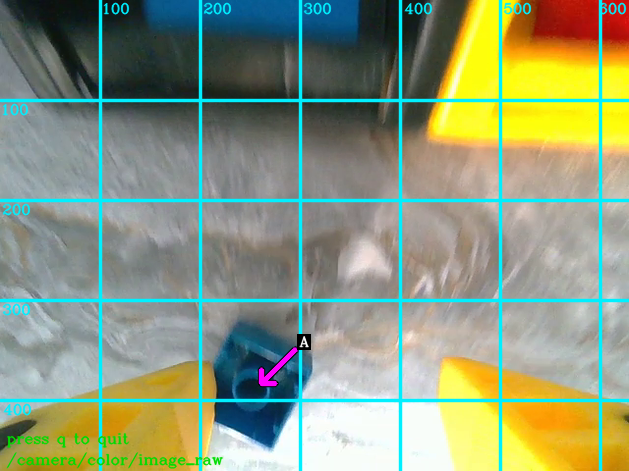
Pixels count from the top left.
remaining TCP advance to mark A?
~0.032 m
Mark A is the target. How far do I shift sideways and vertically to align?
0.022 m to the left, 0.035 m down
